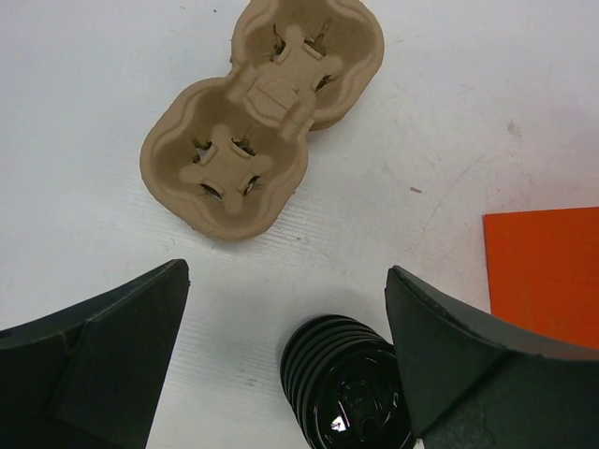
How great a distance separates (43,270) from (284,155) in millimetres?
215

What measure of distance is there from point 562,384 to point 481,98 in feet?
1.276

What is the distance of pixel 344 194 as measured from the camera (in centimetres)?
34.1

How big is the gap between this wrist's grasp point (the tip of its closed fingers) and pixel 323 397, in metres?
0.129

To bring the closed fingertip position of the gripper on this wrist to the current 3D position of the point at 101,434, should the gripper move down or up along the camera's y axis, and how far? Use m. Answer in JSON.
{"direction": "down", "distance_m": 0.032}

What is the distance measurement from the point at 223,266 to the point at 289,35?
0.206m

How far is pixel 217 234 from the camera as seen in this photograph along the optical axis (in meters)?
0.253

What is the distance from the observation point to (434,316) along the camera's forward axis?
94 mm

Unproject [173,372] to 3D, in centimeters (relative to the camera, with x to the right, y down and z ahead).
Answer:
(-10.3, 12.0, 30.5)

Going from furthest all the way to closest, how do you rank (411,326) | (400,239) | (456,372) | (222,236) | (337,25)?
(400,239) > (337,25) > (222,236) > (411,326) > (456,372)

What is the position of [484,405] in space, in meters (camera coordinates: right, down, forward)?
(0.036, 0.034, 0.070)

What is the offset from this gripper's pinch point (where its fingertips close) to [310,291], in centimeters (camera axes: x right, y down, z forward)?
(1.6, 3.9, 18.0)

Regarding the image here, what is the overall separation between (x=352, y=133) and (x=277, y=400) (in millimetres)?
250

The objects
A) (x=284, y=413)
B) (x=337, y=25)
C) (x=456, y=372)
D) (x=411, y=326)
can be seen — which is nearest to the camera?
(x=456, y=372)

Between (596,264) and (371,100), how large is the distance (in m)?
0.224

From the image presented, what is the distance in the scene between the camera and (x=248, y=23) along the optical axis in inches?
10.49

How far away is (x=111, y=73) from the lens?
0.312 meters

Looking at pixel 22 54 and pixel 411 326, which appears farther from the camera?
pixel 22 54

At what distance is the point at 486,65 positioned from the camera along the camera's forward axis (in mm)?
375

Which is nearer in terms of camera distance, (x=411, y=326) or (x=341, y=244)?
(x=411, y=326)

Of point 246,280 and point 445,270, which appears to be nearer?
point 246,280

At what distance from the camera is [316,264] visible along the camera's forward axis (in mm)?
332

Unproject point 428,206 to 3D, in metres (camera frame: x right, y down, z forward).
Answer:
(0.126, -0.022, 0.354)

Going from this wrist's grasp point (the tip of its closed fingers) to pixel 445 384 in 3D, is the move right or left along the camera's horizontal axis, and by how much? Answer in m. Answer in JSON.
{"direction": "right", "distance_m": 0.041}

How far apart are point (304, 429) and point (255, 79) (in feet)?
0.794

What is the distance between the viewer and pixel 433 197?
35.6 centimetres

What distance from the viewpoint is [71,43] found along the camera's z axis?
0.308 metres
